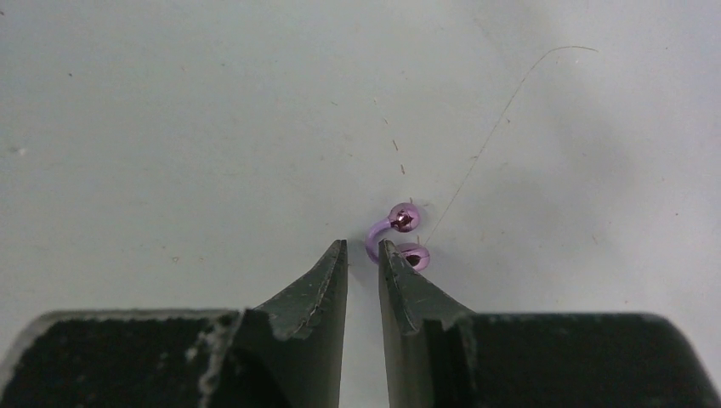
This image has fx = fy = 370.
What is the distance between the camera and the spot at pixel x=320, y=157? roughly 14.1 cm
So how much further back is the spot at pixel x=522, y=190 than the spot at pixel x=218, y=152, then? roughly 6.2 cm
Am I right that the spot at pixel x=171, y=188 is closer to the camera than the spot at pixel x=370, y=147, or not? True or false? true
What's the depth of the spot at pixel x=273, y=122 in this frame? roughly 13.1 cm
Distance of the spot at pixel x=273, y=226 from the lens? roughly 13.9 cm
